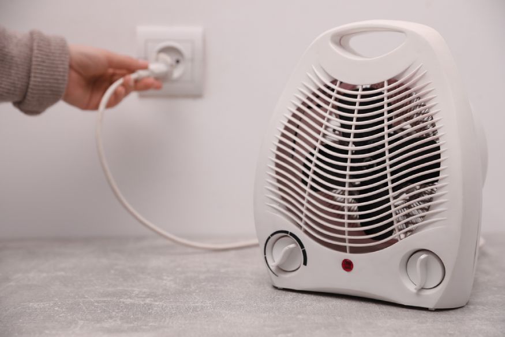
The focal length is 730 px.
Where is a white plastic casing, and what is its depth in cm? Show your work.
Position in the image: (453, 178)
Endpoints: (386, 21), (391, 300)
Span in pixels = √((391 - 386)² + (300 - 21)²) = 279 px
Real span ≈ 24.2 cm
Depth = focal length · real span / span in pixels = 730 · 24.2 / 279 = 63.3 cm
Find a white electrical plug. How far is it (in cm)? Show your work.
Position in the image: (158, 68)
Endpoints: (133, 77), (175, 62)
Span in pixels = √((175 - 133)² + (77 - 62)²) = 45 px
Real span ≈ 5.2 cm
Depth = focal length · real span / span in pixels = 730 · 5.2 / 45 = 84.4 cm
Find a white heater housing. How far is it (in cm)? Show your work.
Position in the image: (372, 173)
Endpoints: (372, 21), (374, 298)
Span in pixels = √((374 - 372)² + (298 - 21)²) = 277 px
Real span ≈ 24.5 cm
Depth = focal length · real span / span in pixels = 730 · 24.5 / 277 = 64.6 cm
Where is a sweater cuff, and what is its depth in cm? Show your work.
Position in the image: (45, 73)
Endpoints: (36, 114), (53, 36)
Span in pixels = √((53 - 36)² + (114 - 36)²) = 80 px
Real span ≈ 8.6 cm
Depth = focal length · real span / span in pixels = 730 · 8.6 / 80 = 78.5 cm
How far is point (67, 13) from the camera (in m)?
0.899
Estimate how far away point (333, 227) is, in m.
0.650
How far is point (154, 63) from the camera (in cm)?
86.7
